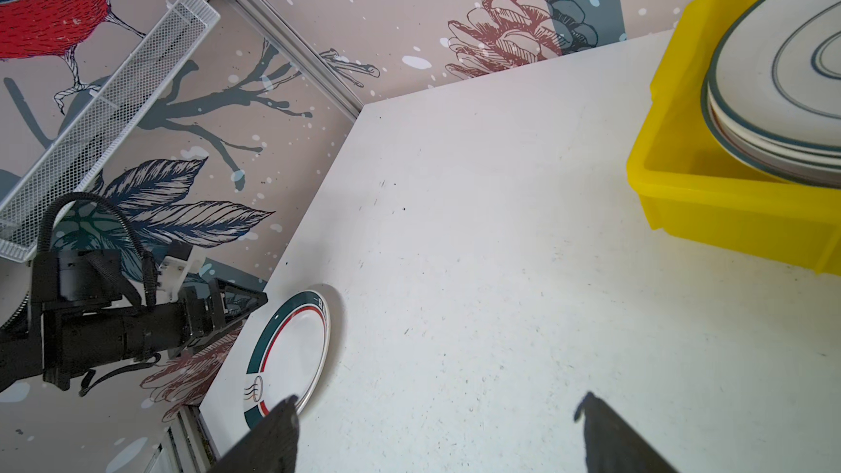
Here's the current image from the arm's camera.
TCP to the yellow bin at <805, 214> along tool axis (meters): 0.091
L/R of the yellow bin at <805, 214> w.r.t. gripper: right
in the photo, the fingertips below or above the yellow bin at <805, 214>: below
